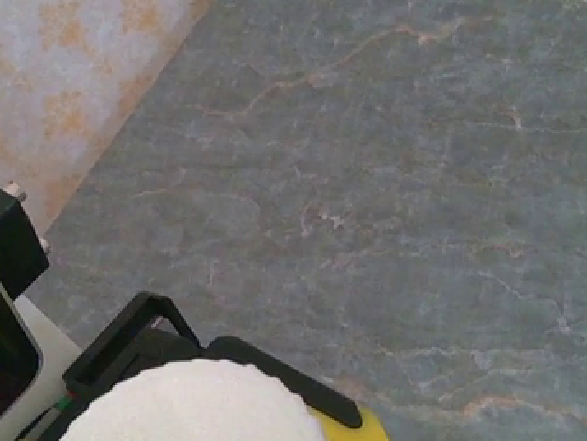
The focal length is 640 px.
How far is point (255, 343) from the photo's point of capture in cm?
46.6

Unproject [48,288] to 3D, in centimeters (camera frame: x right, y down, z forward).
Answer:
(-23.8, 6.6, 60.0)

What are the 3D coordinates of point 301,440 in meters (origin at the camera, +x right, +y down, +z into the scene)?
(0.001, 0.028, 0.083)

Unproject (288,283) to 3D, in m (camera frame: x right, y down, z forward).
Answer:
(-0.004, 0.047, 0.476)

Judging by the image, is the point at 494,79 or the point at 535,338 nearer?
the point at 535,338

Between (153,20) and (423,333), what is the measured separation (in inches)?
18.86

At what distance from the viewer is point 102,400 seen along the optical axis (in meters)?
0.087

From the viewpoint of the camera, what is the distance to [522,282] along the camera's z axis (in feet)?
1.315

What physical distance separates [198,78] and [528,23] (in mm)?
303

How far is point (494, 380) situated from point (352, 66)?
0.282 meters

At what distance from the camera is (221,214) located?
21.22 inches

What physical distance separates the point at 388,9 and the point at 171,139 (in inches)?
8.94

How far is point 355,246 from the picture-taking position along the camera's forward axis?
18.29 inches

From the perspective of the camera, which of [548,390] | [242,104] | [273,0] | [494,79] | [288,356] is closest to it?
[548,390]

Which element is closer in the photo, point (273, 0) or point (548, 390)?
point (548, 390)

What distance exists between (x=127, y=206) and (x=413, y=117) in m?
0.275

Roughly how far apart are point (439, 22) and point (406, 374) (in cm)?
28.1

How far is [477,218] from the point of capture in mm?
433

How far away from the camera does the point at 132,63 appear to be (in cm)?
70.9

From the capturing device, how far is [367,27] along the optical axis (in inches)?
22.08

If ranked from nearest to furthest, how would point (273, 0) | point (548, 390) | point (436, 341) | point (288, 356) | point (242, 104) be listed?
point (548, 390)
point (436, 341)
point (288, 356)
point (242, 104)
point (273, 0)

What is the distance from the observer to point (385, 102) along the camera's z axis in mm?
512

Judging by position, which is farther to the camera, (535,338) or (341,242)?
(341,242)
